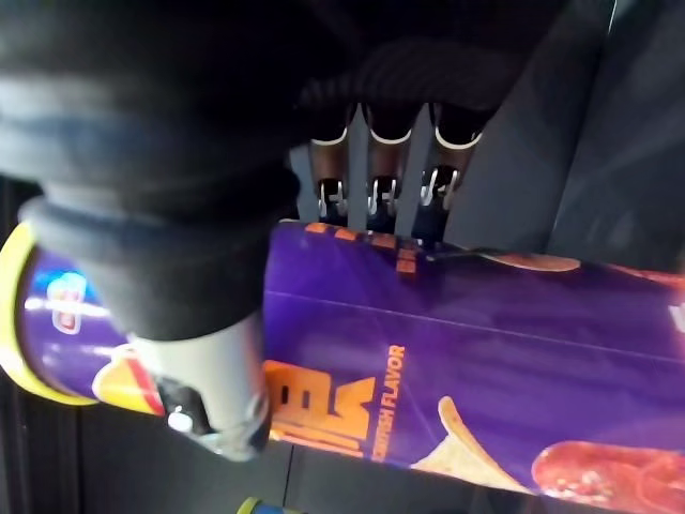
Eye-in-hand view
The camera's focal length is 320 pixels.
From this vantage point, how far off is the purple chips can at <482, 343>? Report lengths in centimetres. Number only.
8.4
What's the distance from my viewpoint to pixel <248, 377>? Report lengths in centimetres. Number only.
7.3
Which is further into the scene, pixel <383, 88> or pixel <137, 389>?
pixel <137, 389>
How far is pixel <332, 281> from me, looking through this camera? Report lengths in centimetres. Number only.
9.7
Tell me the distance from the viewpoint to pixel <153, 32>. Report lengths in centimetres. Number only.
3.5
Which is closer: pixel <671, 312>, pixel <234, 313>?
pixel <234, 313>
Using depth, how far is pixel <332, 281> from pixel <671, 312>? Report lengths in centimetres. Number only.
9.6
